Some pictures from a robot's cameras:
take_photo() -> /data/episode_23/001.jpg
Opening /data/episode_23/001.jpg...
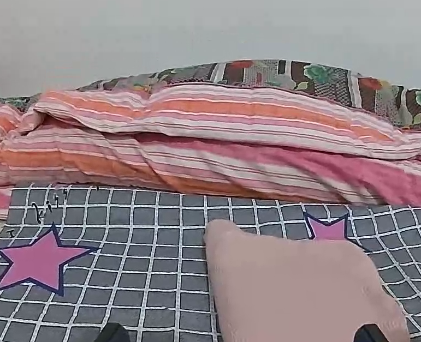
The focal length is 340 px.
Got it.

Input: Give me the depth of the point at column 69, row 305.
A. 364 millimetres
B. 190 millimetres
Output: A
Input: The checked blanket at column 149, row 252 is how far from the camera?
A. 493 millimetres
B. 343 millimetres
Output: A
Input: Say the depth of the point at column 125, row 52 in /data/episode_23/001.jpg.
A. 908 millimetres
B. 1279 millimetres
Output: A
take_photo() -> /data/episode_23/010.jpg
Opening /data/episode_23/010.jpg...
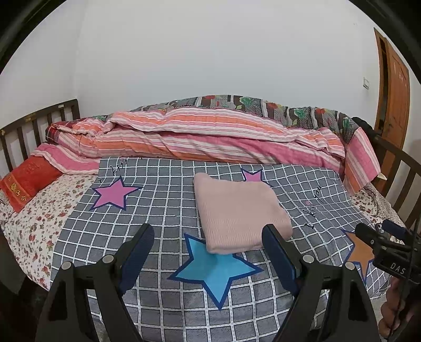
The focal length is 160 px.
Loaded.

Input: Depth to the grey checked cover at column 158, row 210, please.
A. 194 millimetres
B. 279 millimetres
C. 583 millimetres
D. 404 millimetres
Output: D
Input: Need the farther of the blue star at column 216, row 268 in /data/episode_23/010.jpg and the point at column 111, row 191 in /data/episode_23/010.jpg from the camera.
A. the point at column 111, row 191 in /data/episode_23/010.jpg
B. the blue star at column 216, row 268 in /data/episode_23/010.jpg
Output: A
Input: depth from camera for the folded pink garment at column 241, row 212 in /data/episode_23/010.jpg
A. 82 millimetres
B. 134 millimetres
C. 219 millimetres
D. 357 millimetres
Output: D
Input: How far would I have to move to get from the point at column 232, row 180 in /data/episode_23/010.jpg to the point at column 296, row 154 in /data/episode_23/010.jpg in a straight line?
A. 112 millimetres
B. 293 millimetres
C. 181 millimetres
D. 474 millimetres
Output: B
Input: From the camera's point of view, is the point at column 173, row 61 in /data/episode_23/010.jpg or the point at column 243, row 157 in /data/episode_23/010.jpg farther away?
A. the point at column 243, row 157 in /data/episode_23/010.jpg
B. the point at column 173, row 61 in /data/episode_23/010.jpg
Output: B
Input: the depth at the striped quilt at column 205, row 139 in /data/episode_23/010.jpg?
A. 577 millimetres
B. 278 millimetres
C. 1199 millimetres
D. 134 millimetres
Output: A
